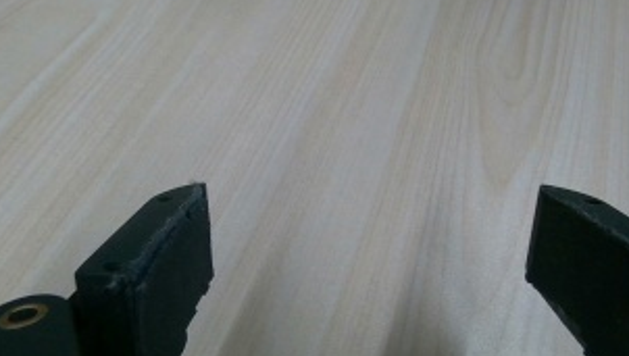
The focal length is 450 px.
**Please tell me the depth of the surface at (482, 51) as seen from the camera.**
around 182 mm

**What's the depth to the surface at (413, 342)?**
around 121 mm

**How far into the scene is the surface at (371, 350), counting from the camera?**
around 119 mm

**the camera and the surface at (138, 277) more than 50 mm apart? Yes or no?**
yes

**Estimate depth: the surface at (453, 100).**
around 167 mm

